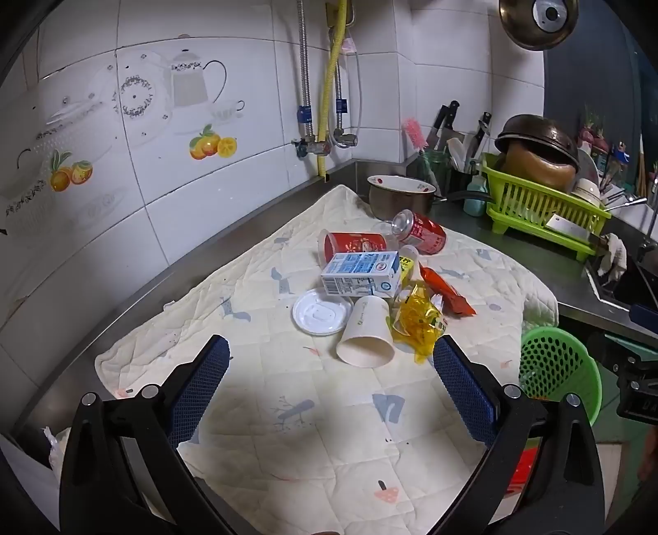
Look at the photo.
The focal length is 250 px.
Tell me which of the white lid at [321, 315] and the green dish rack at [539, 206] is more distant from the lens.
green dish rack
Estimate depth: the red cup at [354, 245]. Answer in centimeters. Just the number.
44.8
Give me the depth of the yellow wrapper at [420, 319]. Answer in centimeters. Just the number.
30.7
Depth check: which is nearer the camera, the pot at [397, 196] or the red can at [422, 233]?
red can
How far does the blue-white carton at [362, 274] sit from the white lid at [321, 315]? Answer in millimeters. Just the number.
104
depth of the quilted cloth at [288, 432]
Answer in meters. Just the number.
0.251
